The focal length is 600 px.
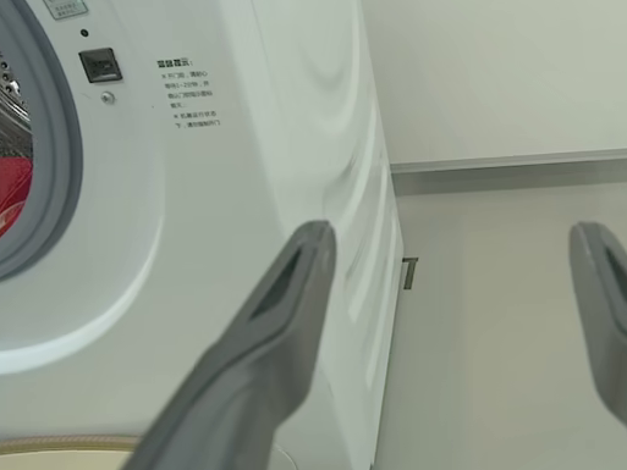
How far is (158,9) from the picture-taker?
0.38m

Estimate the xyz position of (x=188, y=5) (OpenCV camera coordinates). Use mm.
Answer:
(-71, -135, 371)

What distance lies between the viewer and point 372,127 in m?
0.80

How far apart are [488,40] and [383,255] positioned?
402 mm

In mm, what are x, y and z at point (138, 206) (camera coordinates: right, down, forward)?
(-124, -21, 470)

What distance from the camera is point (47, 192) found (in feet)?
1.57

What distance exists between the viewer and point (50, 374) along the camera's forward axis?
0.56 m

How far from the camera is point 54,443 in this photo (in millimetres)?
605

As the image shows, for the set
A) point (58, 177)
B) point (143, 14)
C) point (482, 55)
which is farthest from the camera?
point (482, 55)

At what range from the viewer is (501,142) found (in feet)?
3.35

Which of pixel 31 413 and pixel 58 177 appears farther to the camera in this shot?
pixel 31 413

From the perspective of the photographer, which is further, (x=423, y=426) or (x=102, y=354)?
(x=423, y=426)

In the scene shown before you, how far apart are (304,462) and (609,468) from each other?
0.32m

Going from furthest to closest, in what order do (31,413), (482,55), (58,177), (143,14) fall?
(482,55)
(31,413)
(58,177)
(143,14)

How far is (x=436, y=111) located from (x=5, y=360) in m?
0.71

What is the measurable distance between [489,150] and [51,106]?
2.512 ft

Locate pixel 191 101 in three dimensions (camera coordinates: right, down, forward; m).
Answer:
(-0.075, -0.085, 0.403)

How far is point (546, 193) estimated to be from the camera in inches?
42.43

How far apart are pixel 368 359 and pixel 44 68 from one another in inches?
15.95

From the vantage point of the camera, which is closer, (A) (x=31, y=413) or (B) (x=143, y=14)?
(B) (x=143, y=14)

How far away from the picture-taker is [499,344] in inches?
30.67

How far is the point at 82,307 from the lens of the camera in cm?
53.3

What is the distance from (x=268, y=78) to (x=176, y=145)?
0.07 metres
